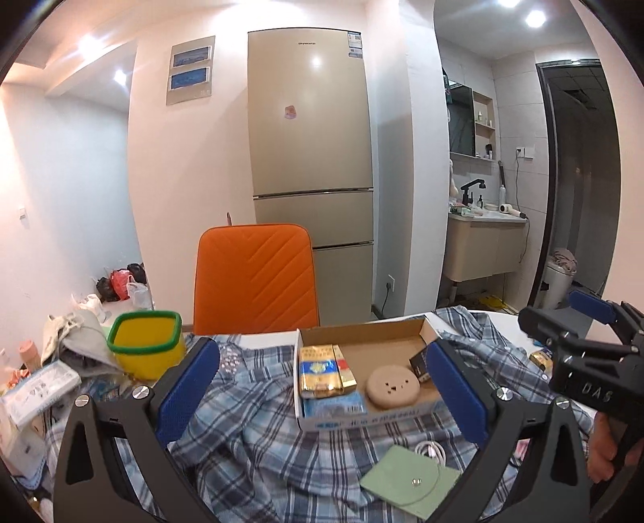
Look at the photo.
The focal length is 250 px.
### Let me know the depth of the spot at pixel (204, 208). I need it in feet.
~4.6 ft

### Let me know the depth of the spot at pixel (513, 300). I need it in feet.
~5.5 ft

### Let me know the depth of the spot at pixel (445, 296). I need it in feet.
~6.2 ft

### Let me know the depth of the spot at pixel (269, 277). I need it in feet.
~2.1 ft

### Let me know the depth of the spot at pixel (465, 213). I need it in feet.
~4.0 ft

